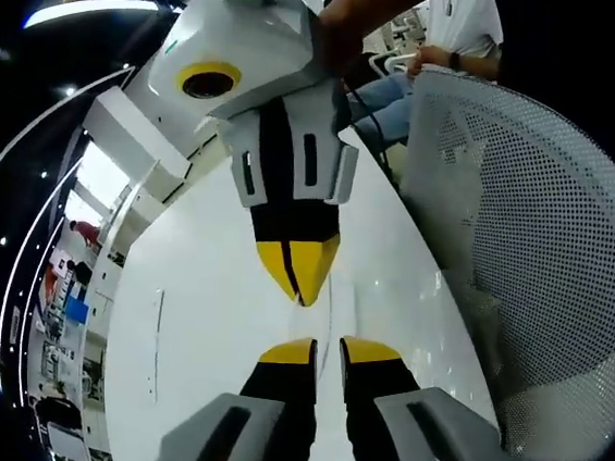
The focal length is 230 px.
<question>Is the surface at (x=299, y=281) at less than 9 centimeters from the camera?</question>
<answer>No.</answer>
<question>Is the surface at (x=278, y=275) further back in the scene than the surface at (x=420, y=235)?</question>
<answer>No.</answer>
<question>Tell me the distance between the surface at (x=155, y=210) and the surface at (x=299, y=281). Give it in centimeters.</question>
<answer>About 313.3 centimeters.</answer>
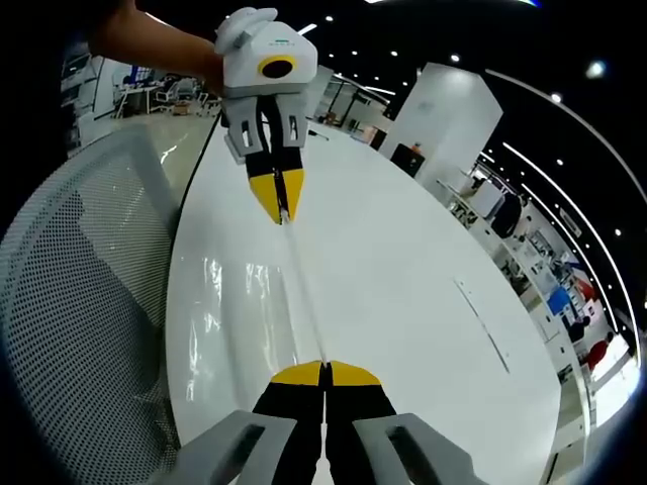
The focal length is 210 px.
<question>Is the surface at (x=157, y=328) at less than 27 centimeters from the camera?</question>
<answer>Yes.</answer>
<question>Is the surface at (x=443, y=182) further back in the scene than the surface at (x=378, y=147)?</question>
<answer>No.</answer>
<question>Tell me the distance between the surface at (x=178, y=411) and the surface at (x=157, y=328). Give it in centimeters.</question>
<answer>About 9.1 centimeters.</answer>
